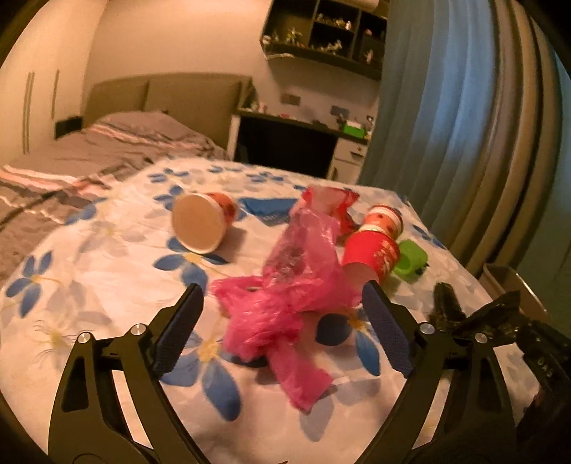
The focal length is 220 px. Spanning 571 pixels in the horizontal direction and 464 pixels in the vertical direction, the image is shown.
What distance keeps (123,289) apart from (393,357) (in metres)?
0.231

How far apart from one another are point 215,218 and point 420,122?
99.8 centimetres

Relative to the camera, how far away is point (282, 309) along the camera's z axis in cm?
14.5

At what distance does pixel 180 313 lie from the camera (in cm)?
8.3

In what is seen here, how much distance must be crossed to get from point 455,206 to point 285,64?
1754 millimetres

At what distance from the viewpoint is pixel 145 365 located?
0.050 meters

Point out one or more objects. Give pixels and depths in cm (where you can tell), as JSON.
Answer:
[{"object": "crumpled pink plastic bag", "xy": [285, 307], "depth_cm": 14.8}, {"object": "bed", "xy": [89, 154]}, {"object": "floral cloth", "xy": [89, 264]}, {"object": "red wrapper", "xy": [331, 203], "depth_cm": 32.4}, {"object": "desk", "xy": [296, 143], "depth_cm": 150.2}, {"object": "lone red cup", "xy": [204, 224], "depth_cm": 24.0}]

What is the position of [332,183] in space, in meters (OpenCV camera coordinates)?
(0.155, -0.136, 0.661)

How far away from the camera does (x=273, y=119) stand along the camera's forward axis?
1.301 m

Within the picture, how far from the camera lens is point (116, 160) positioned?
0.781 metres

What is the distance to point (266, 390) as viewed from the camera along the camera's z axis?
0.424 ft

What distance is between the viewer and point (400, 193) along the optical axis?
0.915 metres

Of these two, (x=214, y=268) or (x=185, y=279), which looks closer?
(x=185, y=279)

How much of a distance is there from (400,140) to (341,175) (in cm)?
55.0

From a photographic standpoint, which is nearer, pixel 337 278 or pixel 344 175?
pixel 337 278

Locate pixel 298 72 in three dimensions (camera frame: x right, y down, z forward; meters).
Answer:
(0.134, -1.361, 1.559)

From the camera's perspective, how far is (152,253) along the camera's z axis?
8.98 inches
